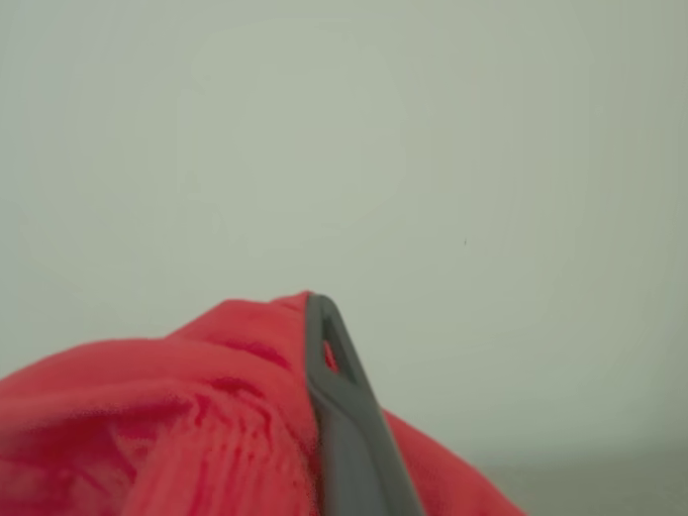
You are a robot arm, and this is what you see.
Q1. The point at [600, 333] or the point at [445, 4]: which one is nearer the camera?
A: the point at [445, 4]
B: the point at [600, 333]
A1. A

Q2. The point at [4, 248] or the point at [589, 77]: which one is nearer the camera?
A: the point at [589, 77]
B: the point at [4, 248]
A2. B

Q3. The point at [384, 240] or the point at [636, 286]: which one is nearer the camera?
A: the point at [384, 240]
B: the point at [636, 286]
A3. A

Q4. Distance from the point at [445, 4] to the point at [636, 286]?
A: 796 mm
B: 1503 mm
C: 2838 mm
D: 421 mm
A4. D

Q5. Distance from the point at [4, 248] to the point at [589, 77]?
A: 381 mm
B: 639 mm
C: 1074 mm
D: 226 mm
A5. B

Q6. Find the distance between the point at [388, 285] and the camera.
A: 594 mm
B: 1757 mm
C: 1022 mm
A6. A

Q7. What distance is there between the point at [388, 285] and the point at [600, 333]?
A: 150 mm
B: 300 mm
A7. B

